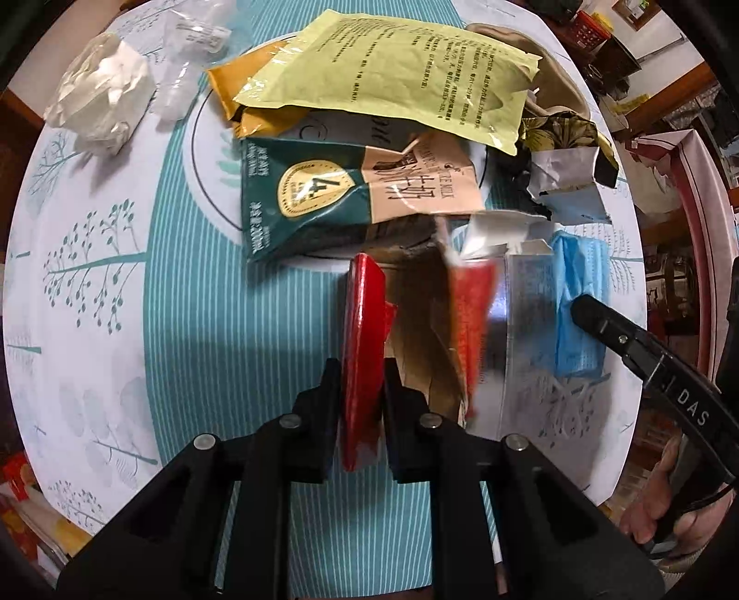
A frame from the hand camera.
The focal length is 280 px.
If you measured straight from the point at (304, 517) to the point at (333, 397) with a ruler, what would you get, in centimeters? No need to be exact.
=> 11 centimeters
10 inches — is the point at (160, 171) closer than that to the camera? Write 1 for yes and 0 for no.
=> 1
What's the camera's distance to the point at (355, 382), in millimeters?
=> 93 millimeters
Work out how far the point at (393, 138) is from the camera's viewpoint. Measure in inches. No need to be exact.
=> 6 inches
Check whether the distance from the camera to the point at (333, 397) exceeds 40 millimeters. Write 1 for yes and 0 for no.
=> 1
